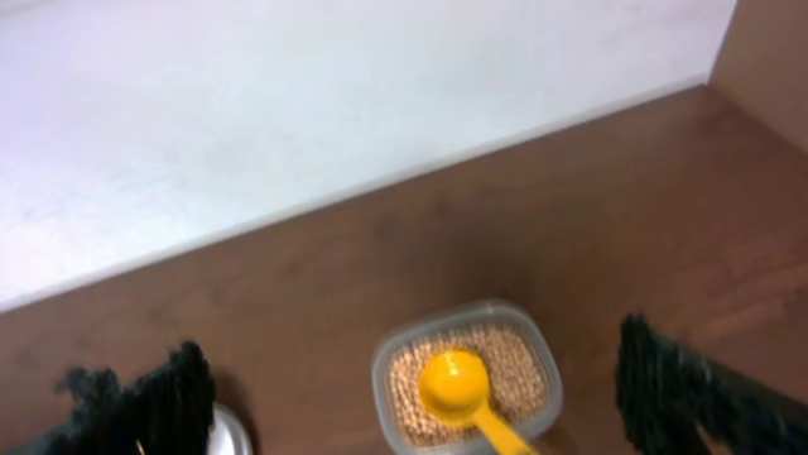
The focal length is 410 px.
The distance separating the yellow scoop from the fingertips is 31 cm.
